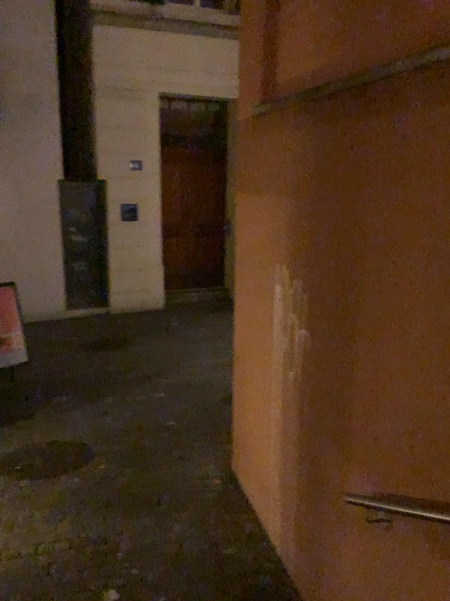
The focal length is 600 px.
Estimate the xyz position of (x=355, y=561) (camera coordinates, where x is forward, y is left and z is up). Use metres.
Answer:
(2.41, -0.53, -1.05)

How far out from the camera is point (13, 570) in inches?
130

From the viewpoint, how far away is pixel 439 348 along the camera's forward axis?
179cm

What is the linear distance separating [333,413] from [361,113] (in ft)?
4.04

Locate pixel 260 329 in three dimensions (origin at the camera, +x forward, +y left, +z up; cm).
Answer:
(353, -21, -17)

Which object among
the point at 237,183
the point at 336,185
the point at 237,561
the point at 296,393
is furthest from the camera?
the point at 237,183

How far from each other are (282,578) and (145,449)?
181 centimetres

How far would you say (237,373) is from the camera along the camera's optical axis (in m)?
3.88

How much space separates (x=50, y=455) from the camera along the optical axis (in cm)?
465

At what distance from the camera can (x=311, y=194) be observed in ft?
8.79

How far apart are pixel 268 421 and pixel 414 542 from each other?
1478mm

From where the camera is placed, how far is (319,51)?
2.75 m

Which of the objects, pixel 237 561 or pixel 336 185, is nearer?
pixel 336 185

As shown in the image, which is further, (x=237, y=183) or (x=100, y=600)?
(x=237, y=183)

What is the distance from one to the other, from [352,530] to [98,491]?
220 cm

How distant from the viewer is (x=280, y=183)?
3083mm

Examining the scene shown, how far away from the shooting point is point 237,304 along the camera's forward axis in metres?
3.76

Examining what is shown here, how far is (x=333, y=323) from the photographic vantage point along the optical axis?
2.53m

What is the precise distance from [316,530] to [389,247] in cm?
144

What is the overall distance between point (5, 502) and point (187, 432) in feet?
5.10

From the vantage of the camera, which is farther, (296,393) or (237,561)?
(237,561)

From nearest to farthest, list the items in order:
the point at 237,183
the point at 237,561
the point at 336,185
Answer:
1. the point at 336,185
2. the point at 237,561
3. the point at 237,183

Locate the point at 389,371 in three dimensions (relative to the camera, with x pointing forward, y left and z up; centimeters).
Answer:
(210, -58, -25)
